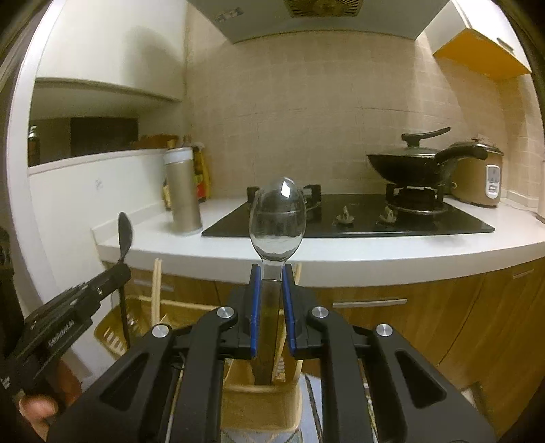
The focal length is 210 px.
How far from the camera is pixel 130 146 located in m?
0.768

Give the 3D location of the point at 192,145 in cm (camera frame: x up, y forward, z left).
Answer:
(32.8, 81.0, 33.8)

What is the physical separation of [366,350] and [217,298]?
0.390 m

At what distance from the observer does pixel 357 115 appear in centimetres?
74.1

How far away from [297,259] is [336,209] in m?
0.297

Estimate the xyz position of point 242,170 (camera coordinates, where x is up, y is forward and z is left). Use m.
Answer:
(0.235, 0.921, 0.131)

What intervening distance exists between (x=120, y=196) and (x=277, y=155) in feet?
2.108

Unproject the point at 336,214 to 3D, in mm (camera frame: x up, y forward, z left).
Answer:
(21, 519, -167)

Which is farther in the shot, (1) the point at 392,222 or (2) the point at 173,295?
(2) the point at 173,295

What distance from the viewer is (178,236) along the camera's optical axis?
18.47 inches

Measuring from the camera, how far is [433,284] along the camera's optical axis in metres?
0.295

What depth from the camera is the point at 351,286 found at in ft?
1.062

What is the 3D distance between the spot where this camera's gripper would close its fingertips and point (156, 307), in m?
0.129

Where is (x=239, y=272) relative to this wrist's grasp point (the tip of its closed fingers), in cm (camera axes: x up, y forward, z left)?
(-5.1, 22.5, 5.7)

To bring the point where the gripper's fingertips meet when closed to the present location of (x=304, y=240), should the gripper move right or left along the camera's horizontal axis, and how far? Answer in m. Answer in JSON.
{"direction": "right", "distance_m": 0.061}

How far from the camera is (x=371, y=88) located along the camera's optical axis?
2.245 ft

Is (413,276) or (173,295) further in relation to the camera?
(173,295)

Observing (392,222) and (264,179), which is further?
(264,179)

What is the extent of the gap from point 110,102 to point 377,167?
3.420ft

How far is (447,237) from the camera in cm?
32.1

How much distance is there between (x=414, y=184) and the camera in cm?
49.4

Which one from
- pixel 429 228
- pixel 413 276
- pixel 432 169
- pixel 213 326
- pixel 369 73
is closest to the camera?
pixel 213 326

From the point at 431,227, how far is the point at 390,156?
21.2 centimetres

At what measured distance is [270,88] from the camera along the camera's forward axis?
0.777m

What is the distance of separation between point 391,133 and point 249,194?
0.651 m

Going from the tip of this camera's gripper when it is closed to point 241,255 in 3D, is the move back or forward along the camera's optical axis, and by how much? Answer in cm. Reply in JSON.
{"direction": "forward", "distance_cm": 22.7}

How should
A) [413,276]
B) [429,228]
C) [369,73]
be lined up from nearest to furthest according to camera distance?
[413,276] < [429,228] < [369,73]
